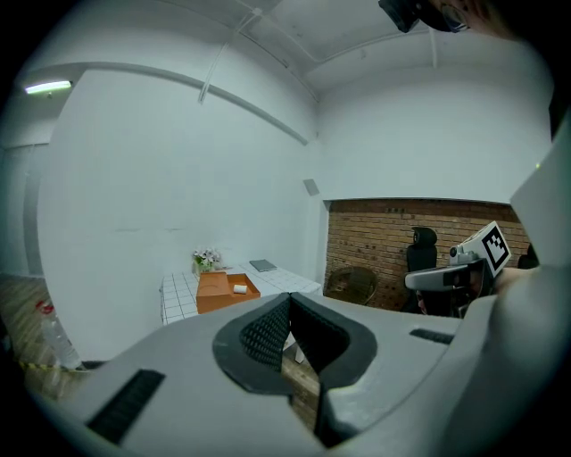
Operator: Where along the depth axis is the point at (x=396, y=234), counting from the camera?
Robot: about 115.3 centimetres
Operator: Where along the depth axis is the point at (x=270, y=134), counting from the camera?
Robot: about 116.4 centimetres
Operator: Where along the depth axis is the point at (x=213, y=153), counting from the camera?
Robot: about 82.6 centimetres
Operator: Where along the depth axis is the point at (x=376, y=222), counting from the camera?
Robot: about 130.2 centimetres
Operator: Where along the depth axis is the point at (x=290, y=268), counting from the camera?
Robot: about 149.5 centimetres
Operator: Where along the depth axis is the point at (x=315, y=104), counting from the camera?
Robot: about 155.2 centimetres
